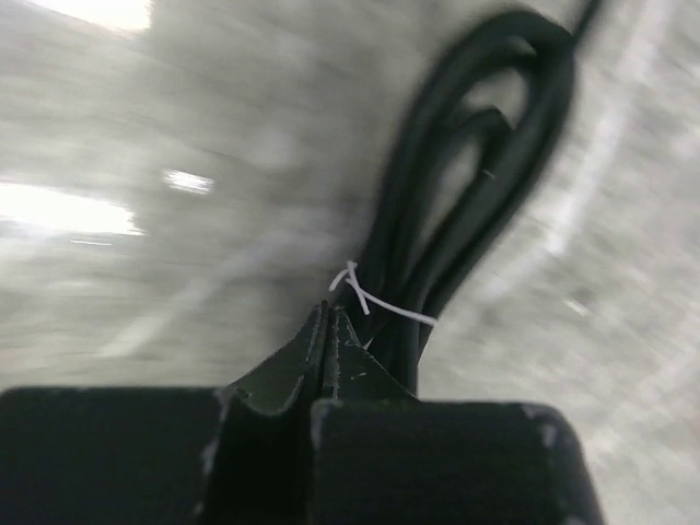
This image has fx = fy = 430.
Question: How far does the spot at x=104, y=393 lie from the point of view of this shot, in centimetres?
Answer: 3.4

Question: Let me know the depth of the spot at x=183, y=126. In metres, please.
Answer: 0.123

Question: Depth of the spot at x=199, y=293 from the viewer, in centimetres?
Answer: 14.6

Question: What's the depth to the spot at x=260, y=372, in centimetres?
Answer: 8.8

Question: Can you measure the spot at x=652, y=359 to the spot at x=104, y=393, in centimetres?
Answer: 28.3

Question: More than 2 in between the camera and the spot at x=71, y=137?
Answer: yes

